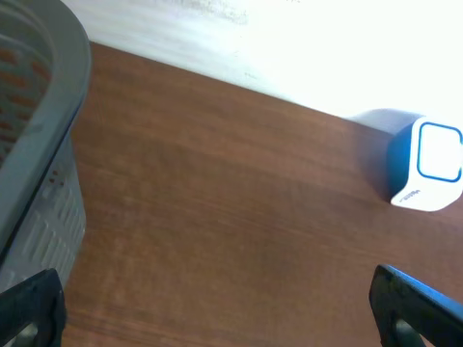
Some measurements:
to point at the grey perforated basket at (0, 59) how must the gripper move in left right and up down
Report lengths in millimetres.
left: 160 millimetres and up: 48 millimetres

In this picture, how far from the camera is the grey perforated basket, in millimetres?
~226 millimetres

